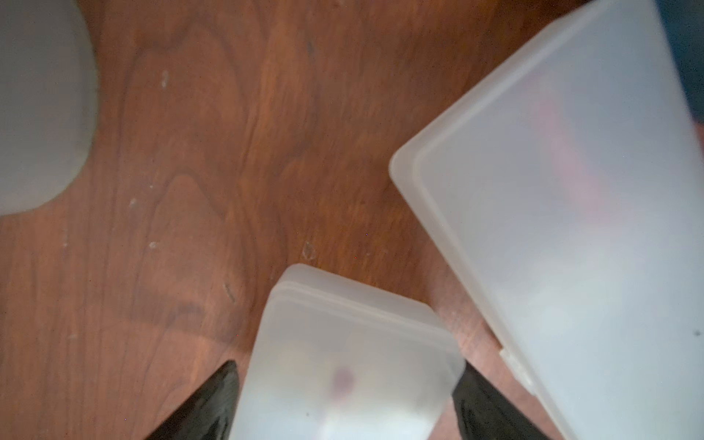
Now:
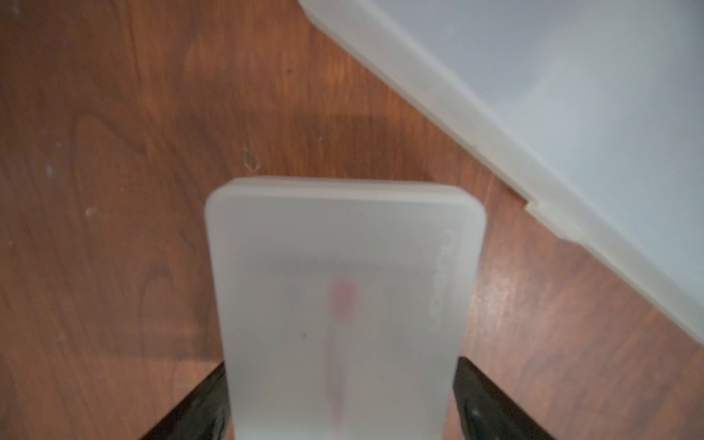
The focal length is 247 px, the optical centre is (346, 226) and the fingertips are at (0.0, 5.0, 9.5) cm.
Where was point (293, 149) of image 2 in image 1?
[345, 254]
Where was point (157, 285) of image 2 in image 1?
[187, 318]
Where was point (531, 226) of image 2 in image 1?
[500, 364]
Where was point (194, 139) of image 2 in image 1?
[269, 222]
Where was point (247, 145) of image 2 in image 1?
[310, 240]
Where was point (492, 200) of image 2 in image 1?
[477, 336]
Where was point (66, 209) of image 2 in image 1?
[132, 236]
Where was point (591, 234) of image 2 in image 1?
[538, 386]
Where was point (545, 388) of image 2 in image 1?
out of view
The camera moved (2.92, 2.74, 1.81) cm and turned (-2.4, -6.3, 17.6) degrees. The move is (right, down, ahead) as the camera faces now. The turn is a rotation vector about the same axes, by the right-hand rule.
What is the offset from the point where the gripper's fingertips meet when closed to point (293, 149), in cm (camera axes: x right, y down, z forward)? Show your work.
Same point in image 1: (345, 254)
Lens distortion: small
Without the rotation = (345, 254) rotated by (2.4, 6.3, -17.6) degrees = (379, 239)
Shift in y = 239 − 149 = 90 px
Pixels from centre = 239 − 226 = 13 px
Depth = (focal length × move down − pixels from centre × move ahead) ÷ shift = (247 × 2.74 − 13 × 1.81) ÷ 90 = (676.78 − 23.53) ÷ 90 = 653.25 ÷ 90 = 7.3 cm
Right of the camera ≈ -1.6 cm
Down from the camera ≈ -2.1 cm
From the fingertips = (right, down, depth) − fingertips = (-1.6, -2.1, 7.3) − (0.0, 5.0, 9.5) = (-1.6, -7.1, -2.2) cm
If I closed now, would that point be between the fingertips? no
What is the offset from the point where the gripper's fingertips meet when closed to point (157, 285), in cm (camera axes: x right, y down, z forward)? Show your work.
Same point in image 1: (187, 318)
Lens distortion: small
Without the rotation = (187, 318) rotated by (2.4, 6.3, -17.6) degrees = (255, 338)
Shift in x = 255 − 157 = 98 px
Pixels from centre = 255 − 346 = -91 px
Depth = (focal length × move right − pixels from centre × move ahead) ÷ shift = (247 × 2.92 − (-91) × 1.81) ÷ 98 = (721.24 − (-164.71)) ÷ 98 = 885.95 ÷ 98 = 9.0 cm
Right of the camera ≈ -7.0 cm
Down from the camera ≈ 2.0 cm
From the fingertips = (right, down, depth) − fingertips = (-7.0, 2.0, 9.0) − (0.0, 5.0, 9.5) = (-7.0, -3.0, -0.5) cm
If I closed now, would that point be between the fingertips? no
